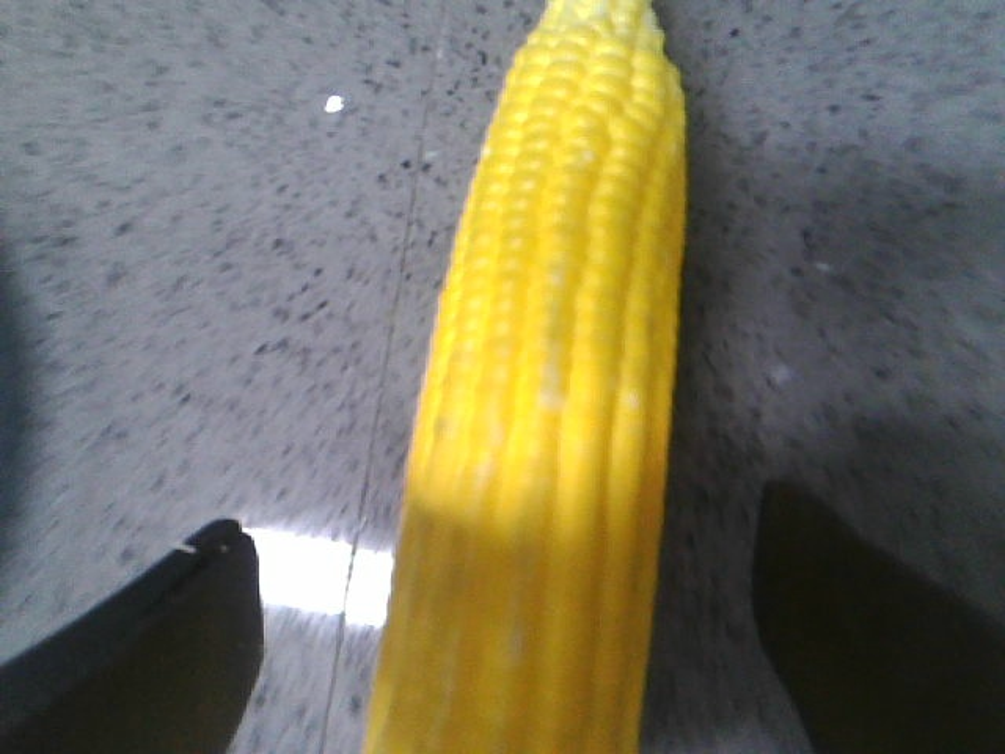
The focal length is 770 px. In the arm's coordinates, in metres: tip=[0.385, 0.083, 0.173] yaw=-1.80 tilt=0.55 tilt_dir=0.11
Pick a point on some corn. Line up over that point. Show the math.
Corn: pixel (514, 652)
Going straight down, the gripper lands at: (526, 565)
Error right in the image ≈ -0.002 m
Error up in the image ≈ -0.014 m
Image right, in the arm's axes = (cos(yaw), sin(yaw)) = (cos(-1.80), sin(-1.80)) = (-0.227, -0.974)
Image up, in the arm's axes = (-sin(yaw), cos(yaw)) = (0.974, -0.227)
Move = error right · image right + error up · image up = -0.002 · (-0.227, -0.974) + (-0.014) · (0.974, -0.227) = (-0.013, 0.005) m
Target = tip + move = (0.385, 0.083) + (-0.013, 0.005) = (0.372, 0.088) m
Distance to move = √((-0.013)² + 0.005²) = 0.014 m
Lined up already (within 0.02 m)? 0.014 < 0.02, so yes
